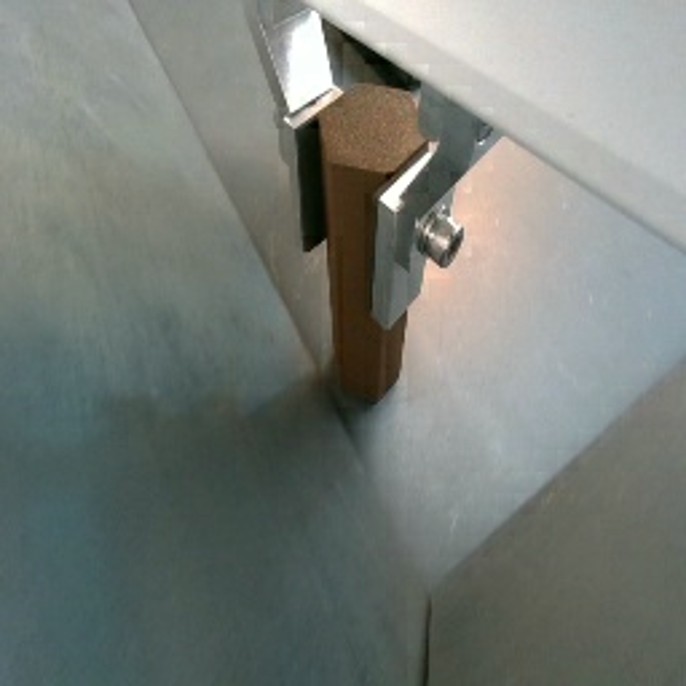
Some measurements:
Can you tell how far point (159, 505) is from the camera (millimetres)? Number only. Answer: 106
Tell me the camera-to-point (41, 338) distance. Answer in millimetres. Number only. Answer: 111
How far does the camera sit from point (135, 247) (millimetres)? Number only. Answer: 157
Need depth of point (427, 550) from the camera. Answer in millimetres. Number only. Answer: 168
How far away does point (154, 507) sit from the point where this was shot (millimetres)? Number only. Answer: 105
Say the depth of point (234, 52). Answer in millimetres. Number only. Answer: 321
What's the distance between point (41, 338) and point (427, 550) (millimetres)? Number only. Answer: 144
